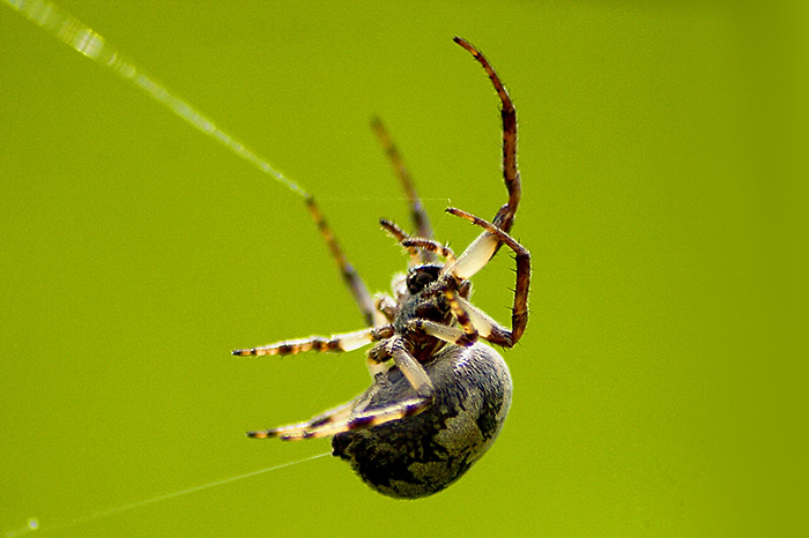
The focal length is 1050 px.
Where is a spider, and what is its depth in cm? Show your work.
Position in the image: (423, 345)
Endpoints: (385, 494), (492, 68)
Size in pixels = sqrt((492 - 385)^2 + (494 - 68)^2) = 439 px
Actual size ≈ 2.4 cm
Depth = focal length * actual size / size in pixels = 1050 * 2.4 / 439 = 5.7 cm
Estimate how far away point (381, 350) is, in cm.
5.9
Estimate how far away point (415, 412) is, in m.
0.06
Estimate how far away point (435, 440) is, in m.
0.06
